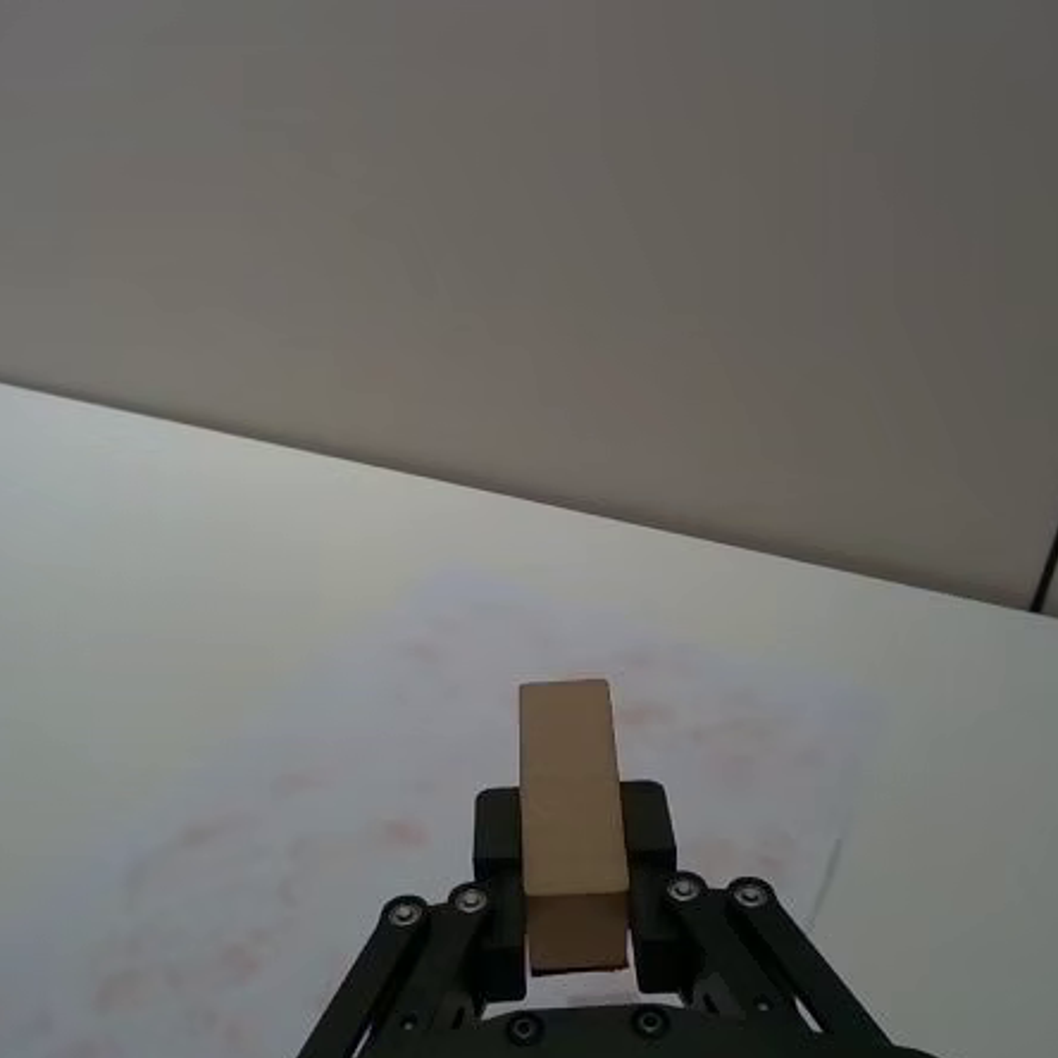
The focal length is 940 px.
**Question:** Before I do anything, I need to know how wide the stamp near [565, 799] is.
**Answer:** 1.8 cm.

